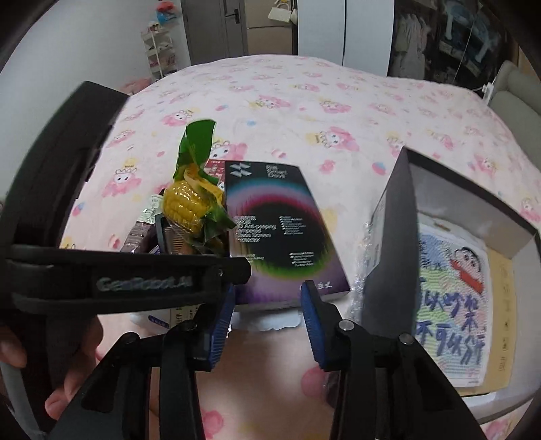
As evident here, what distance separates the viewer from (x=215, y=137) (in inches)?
13.78

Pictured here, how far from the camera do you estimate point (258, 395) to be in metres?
0.14

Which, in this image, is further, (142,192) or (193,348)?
(142,192)

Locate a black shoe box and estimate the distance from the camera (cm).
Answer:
(389, 237), 15.8 cm

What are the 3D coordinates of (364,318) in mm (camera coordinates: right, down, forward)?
(80, 72, 149)

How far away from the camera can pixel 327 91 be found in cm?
49.9

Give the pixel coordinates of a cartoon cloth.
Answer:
(453, 287)

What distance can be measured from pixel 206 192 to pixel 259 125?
27.3cm

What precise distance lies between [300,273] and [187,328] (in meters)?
0.12

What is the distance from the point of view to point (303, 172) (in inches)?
11.21

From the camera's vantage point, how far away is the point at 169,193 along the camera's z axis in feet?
0.52

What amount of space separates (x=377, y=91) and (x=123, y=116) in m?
0.90

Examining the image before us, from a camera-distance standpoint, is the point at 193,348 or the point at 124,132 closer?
the point at 193,348

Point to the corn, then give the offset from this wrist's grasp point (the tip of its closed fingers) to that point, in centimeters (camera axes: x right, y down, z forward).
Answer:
(186, 206), offset (-6.6, -5.6, 2.6)

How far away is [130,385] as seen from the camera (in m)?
0.04

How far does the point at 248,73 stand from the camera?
62.7 cm

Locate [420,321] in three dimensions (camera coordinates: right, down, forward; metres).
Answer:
(0.132, 0.078, 0.133)

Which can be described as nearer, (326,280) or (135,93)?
(326,280)

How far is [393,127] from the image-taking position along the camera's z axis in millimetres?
381

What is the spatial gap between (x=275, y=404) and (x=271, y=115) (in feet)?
1.53
